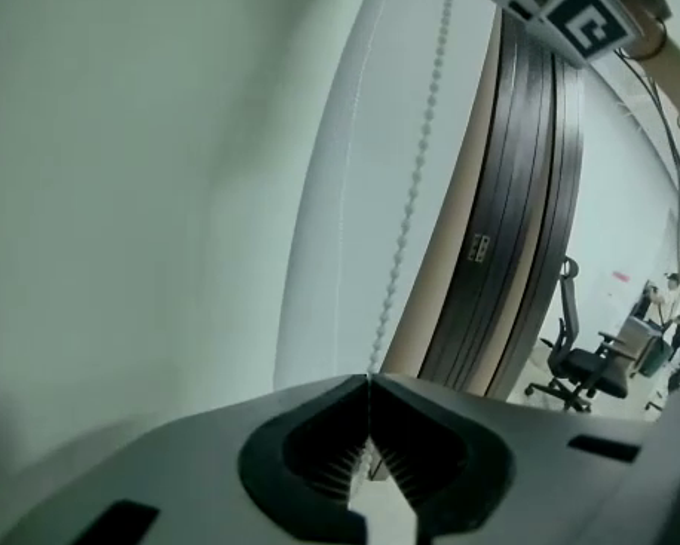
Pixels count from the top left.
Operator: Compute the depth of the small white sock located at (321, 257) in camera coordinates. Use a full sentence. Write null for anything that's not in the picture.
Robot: null
